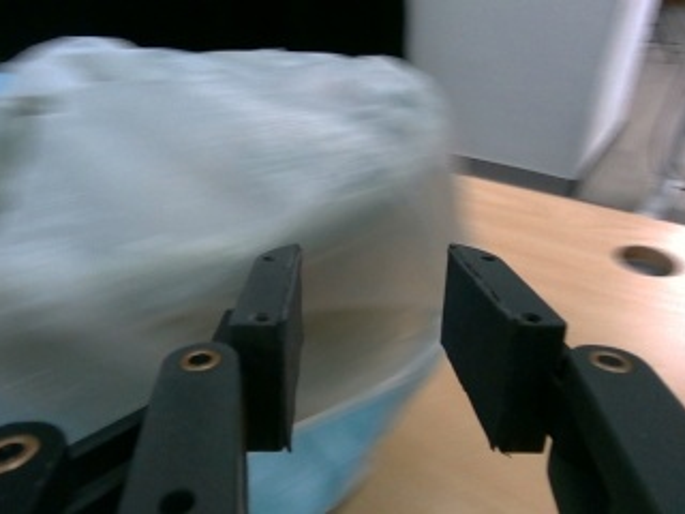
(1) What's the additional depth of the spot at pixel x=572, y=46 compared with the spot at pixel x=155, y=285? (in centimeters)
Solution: 144.8
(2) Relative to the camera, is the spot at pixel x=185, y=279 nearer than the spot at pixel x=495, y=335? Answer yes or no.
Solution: no
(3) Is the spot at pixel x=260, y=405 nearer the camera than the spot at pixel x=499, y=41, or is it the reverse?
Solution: spot at pixel x=260, y=405
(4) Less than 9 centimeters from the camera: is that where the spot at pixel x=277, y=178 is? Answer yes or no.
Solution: no
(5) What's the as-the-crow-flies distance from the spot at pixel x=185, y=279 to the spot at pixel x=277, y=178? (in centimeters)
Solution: 3.6
